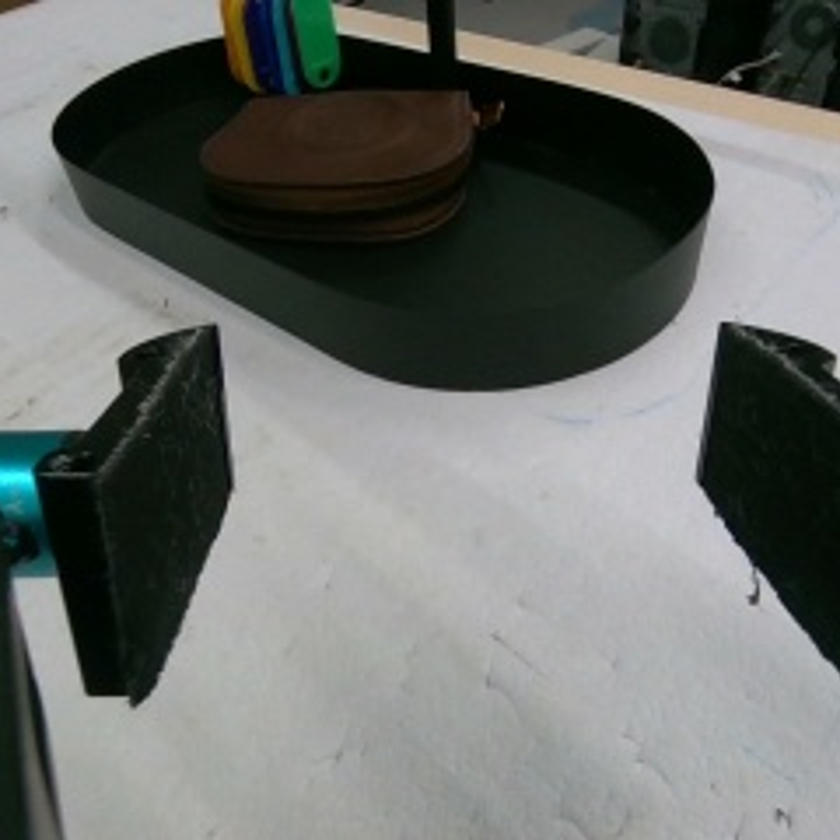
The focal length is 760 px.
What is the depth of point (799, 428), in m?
0.087
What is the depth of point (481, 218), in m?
0.298
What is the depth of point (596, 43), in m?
1.833
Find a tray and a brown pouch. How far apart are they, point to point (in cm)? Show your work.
Tray: at (579, 271), depth ≈ 26.7 cm
Brown pouch: at (337, 166), depth ≈ 28.1 cm
Offset across the image ≈ 9.6 cm
Depth offset = 28.1 − 26.7 = 1.4 cm
Total distance = √(offset across the image² + depth offset²) = √(9.6² + 1.4²) = 9.7 cm
